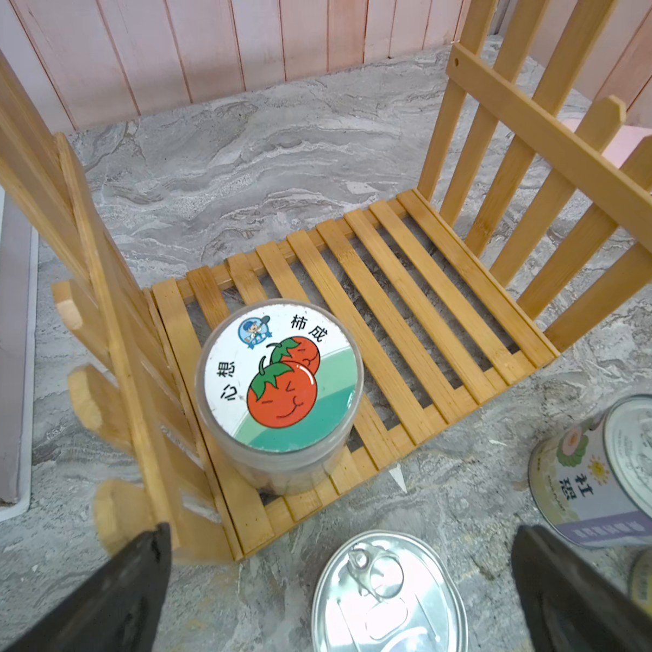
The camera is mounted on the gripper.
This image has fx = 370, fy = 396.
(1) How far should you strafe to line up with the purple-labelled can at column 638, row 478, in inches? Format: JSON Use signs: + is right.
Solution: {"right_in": 6.3}
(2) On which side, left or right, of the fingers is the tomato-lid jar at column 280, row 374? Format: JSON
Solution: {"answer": "left"}
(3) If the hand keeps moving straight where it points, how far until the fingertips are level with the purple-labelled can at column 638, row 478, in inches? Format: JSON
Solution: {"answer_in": 3.2}
